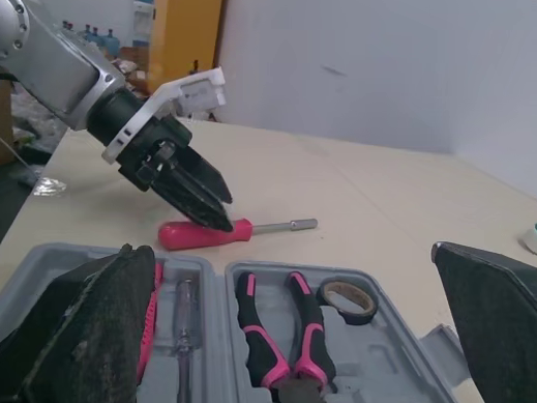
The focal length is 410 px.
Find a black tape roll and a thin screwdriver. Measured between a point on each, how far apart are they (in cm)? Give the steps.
Black tape roll: at (366, 300), depth ≈ 30.0 cm
Thin screwdriver: at (178, 235), depth ≈ 32.4 cm
Offset in the image plane ≈ 15.2 cm
Depth offset = 32.4 - 30.0 = 2.4 cm
Total distance = √(offset in the image plane² + depth offset²) = √(15.2² + 2.4²) = 15.4 cm
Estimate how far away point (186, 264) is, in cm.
28.3
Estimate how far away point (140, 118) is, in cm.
30.6
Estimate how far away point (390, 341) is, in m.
0.266
